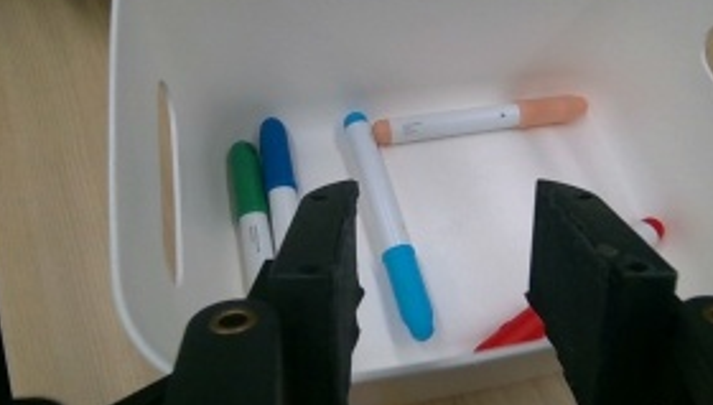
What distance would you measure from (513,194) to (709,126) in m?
0.106

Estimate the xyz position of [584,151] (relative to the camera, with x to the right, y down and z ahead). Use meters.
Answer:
(0.140, -0.031, 0.329)

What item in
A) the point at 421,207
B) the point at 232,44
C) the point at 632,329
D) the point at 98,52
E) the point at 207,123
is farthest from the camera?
the point at 98,52

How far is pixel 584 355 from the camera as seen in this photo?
0.078 metres

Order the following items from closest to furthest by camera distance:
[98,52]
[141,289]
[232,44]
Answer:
[141,289], [232,44], [98,52]

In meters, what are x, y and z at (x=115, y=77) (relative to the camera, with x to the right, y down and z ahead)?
(-0.070, -0.037, 0.167)

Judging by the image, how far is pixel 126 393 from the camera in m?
0.269

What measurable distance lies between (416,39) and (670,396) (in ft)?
0.806

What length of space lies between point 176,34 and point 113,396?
6.61 inches

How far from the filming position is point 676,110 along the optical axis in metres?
0.277

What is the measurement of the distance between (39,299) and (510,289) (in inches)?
9.41

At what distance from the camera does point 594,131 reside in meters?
0.330

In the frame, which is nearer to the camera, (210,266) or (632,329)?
(632,329)

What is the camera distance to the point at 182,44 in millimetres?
238

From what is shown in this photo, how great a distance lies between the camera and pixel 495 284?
0.963 feet

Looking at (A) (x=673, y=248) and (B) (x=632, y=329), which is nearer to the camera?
(B) (x=632, y=329)

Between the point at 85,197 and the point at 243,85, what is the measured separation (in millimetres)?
108

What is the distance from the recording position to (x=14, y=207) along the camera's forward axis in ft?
1.011

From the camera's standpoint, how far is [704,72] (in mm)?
256

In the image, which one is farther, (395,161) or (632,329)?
(395,161)

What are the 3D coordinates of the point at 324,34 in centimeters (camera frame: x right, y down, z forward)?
(-1.5, -8.3, 27.3)

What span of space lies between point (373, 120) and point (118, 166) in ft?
0.630

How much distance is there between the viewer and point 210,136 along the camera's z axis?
0.292 m
